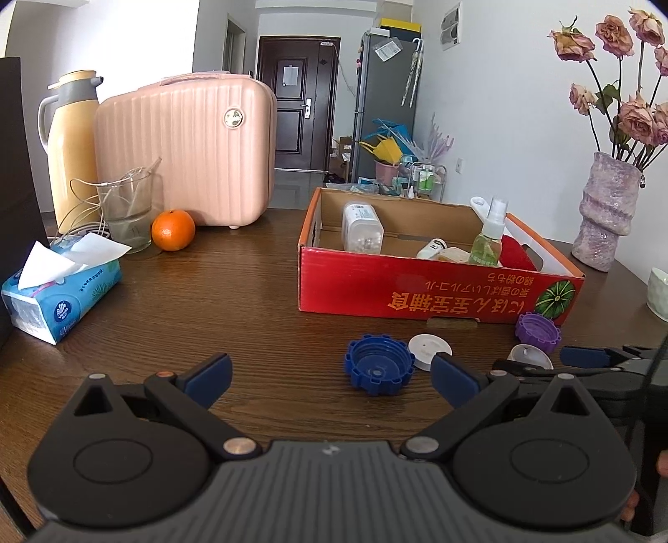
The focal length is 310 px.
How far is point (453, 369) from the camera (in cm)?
10.9
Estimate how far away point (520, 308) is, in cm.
29.1
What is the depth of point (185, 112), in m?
0.354
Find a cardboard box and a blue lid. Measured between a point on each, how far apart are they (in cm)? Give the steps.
Cardboard box: at (397, 285), depth ≈ 28.0 cm
Blue lid: at (379, 362), depth ≈ 23.5 cm
Offset in the image plane ≈ 6.3 cm
Depth offset = 28.0 - 23.5 = 4.5 cm
Total distance = √(offset in the image plane² + depth offset²) = √(6.3² + 4.5²) = 7.7 cm
